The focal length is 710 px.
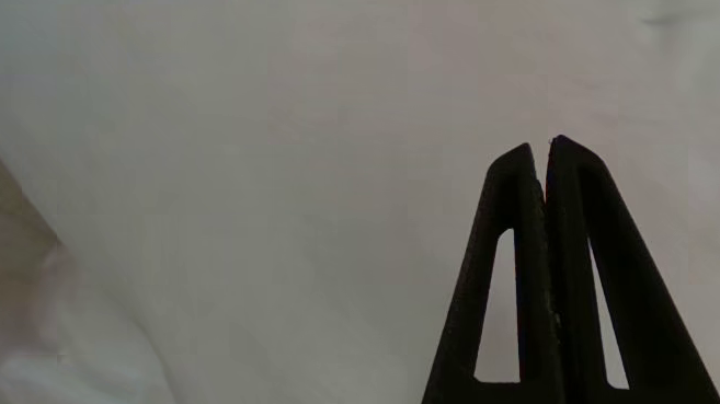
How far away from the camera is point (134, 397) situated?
0.278m

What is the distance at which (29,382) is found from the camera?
28.9 cm

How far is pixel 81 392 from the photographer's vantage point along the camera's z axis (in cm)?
28.1

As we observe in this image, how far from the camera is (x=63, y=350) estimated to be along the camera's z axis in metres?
0.290
